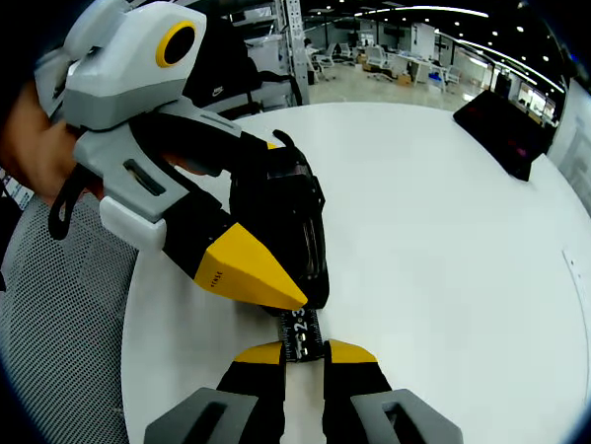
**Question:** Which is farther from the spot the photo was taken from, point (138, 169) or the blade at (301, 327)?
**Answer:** blade at (301, 327)

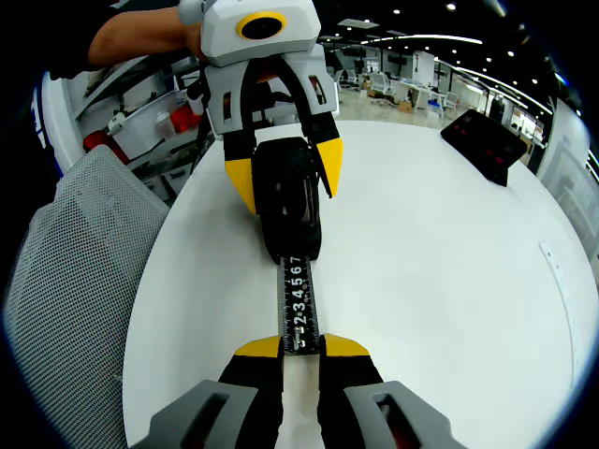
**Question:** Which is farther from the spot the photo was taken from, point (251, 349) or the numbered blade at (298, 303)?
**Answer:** numbered blade at (298, 303)

